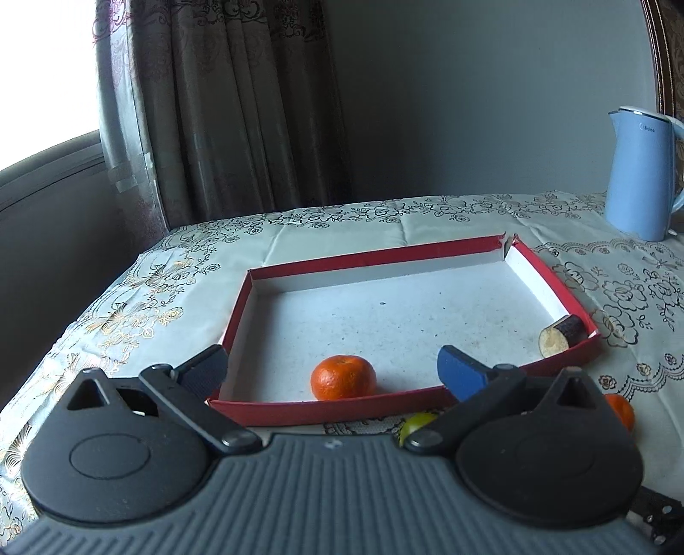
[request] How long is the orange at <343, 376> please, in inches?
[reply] About 1.8 inches
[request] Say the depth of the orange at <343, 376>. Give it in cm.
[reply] About 20.2 centimeters
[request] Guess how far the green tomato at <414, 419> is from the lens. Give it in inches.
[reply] About 6.9 inches
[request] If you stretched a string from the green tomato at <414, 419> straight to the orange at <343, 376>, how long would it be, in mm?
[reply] About 55 millimeters
